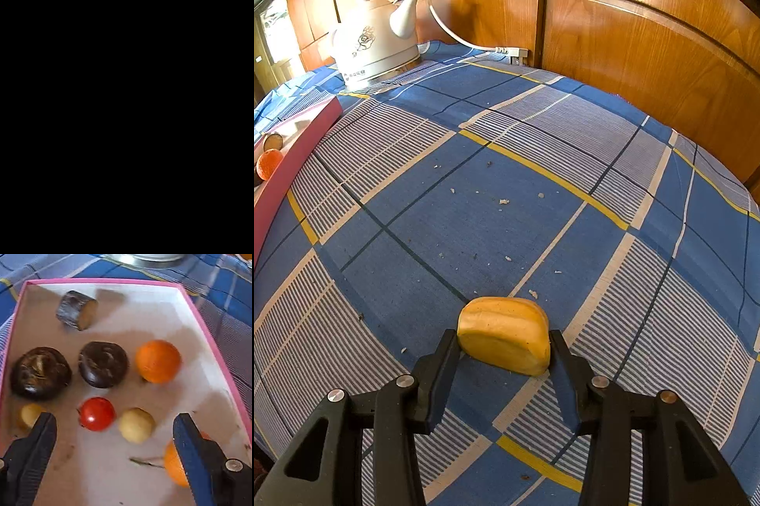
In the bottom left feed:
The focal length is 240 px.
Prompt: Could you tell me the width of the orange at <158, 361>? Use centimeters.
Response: Probably around 4.0 centimeters.

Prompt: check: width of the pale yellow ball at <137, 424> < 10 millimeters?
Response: no

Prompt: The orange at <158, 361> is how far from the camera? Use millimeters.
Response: The orange at <158, 361> sits about 193 millimeters away.

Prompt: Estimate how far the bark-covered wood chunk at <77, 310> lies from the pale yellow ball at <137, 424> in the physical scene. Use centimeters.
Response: Best guess: 12.0 centimeters.

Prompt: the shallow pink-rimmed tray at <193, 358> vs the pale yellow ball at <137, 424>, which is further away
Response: It would be the shallow pink-rimmed tray.

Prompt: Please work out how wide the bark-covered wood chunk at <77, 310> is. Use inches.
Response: roughly 1.5 inches

